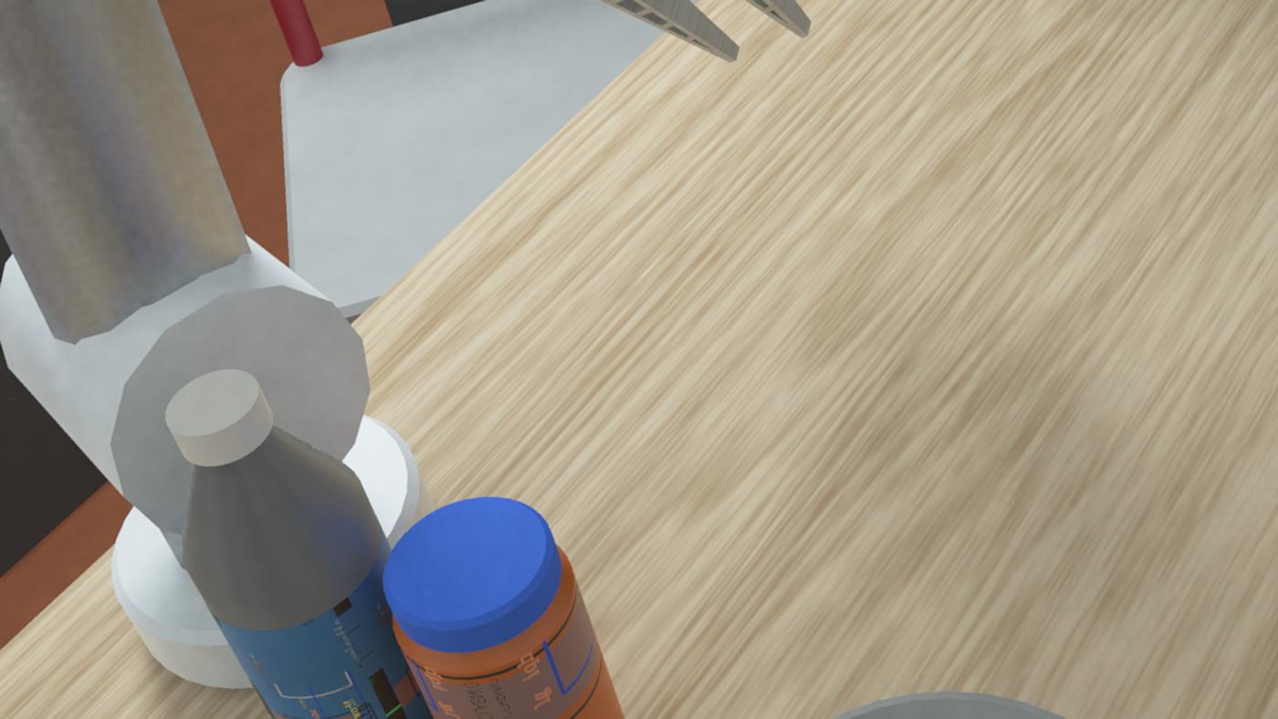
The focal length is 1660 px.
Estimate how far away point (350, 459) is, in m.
0.699
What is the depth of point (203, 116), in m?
2.445
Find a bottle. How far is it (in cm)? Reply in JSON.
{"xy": [288, 559], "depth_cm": 52.1}
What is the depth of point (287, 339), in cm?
58.9
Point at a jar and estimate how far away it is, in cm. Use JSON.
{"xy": [495, 617], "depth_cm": 50.8}
